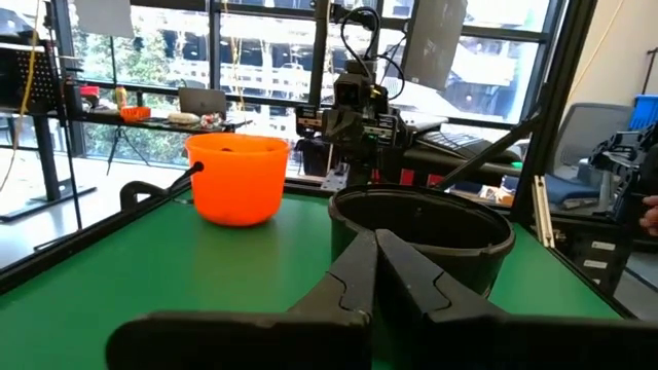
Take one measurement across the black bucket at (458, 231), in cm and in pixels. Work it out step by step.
Physical size ≈ 15.1 cm
Opposite edges: (329, 212), (507, 254)
Size in the image = √((507 - 329)² + (254 - 212)²) = 183 px
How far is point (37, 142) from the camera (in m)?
2.40
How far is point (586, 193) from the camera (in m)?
2.32
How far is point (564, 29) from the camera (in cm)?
61.4
